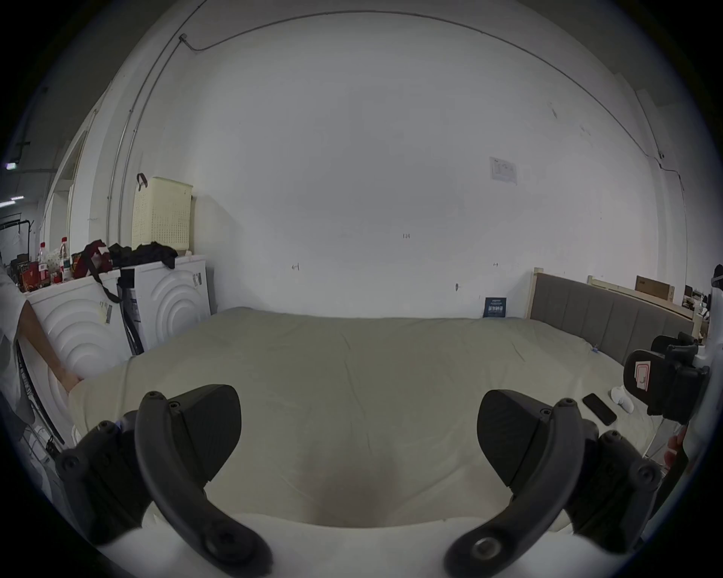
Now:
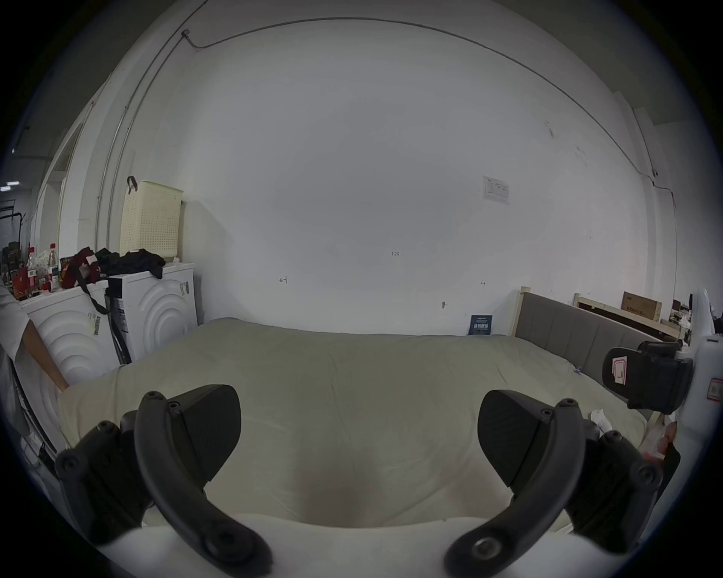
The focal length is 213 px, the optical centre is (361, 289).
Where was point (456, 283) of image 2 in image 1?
[469, 264]
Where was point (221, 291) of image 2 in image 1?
[233, 281]
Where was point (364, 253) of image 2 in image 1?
[375, 237]
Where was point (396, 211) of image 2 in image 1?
[405, 194]
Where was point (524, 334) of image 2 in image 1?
[539, 316]
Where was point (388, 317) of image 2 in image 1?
[401, 300]
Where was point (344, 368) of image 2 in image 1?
[358, 348]
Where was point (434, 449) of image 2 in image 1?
[453, 424]
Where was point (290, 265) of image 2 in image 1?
[302, 252]
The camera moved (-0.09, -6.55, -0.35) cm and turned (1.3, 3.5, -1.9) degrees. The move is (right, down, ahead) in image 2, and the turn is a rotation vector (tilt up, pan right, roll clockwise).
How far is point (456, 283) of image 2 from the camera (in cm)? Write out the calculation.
Match in image 1: (469, 264)
Lens distortion: too large to triangulate
Estimated depth ≈ 125.2 cm
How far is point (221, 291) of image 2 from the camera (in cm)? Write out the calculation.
Match in image 1: (233, 281)
Lens distortion: too large to triangulate
Estimated depth ≈ 121.2 cm
